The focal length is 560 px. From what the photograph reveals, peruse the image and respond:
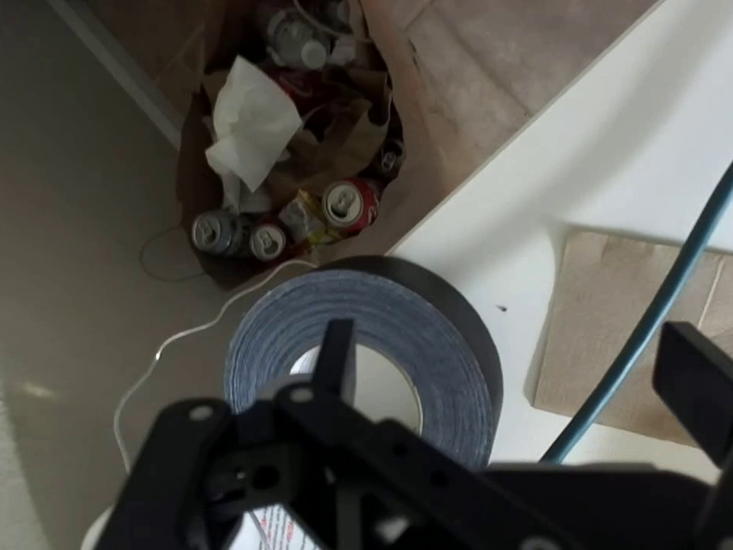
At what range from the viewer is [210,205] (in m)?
0.833

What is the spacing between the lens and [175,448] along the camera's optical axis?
9.9 cm

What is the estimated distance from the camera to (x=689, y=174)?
10.50 inches

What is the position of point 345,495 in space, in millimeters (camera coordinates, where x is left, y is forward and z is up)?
(3, 96, -38)

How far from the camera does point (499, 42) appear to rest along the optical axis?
38.46 inches

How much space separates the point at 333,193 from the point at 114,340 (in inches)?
12.32

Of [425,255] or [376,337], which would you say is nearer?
[376,337]

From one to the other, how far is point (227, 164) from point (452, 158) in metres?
0.453

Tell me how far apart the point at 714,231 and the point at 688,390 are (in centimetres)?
14.4

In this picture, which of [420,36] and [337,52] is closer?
[337,52]

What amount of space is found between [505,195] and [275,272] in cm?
51.0

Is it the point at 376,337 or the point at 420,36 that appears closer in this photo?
the point at 376,337

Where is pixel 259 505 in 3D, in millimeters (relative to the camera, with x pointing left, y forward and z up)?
(22, 118, -48)

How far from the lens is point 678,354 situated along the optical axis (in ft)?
0.466

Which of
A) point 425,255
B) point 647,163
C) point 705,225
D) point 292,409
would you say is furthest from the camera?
point 425,255

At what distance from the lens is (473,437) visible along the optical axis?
0.279 metres

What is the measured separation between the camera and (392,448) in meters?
0.091

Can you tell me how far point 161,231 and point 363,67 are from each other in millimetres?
416

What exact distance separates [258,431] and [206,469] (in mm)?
18

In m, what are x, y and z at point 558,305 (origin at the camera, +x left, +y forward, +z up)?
(-0.105, 0.299, -0.017)

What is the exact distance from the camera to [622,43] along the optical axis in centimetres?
26.8

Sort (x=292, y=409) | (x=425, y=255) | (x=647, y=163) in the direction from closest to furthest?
(x=292, y=409) → (x=647, y=163) → (x=425, y=255)

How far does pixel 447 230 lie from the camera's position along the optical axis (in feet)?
1.031
